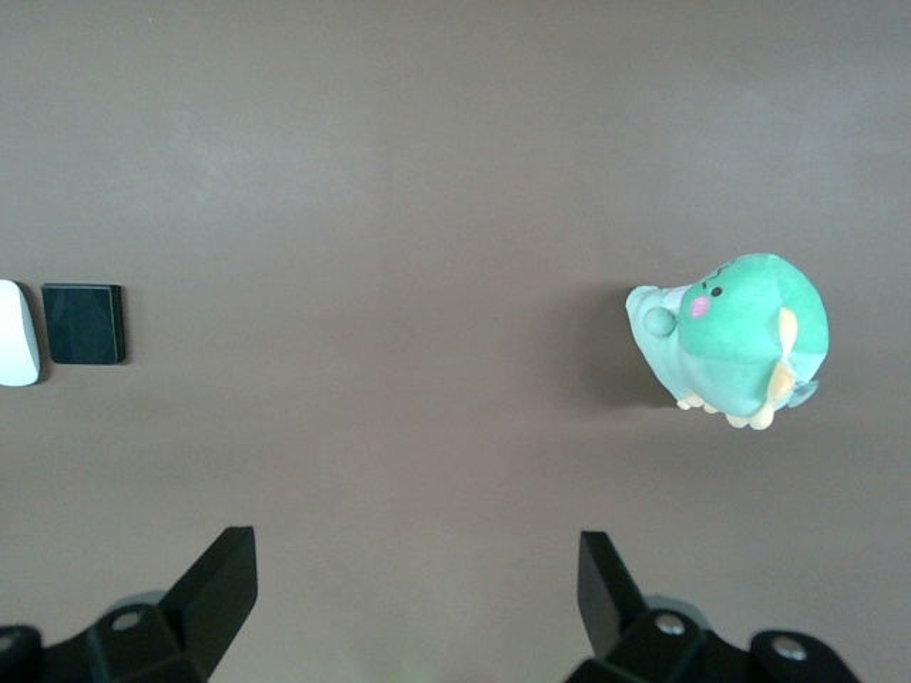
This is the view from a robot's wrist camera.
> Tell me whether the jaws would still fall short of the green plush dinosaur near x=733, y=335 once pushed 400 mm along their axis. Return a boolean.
False
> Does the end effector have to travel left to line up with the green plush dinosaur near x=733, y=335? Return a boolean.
False
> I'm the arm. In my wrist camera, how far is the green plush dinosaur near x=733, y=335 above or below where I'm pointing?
Up by 38 mm.
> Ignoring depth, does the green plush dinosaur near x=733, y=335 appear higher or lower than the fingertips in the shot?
Higher.
